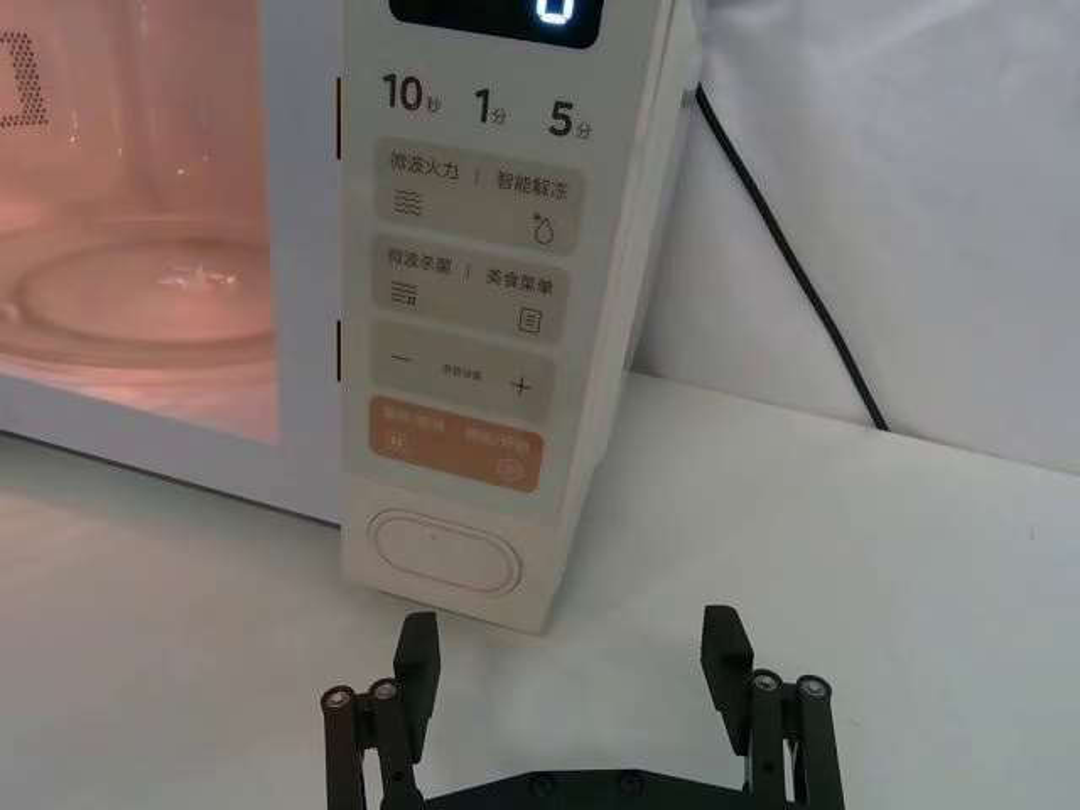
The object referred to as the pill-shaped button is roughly 2 inches long.
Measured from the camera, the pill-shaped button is 10 inches away.
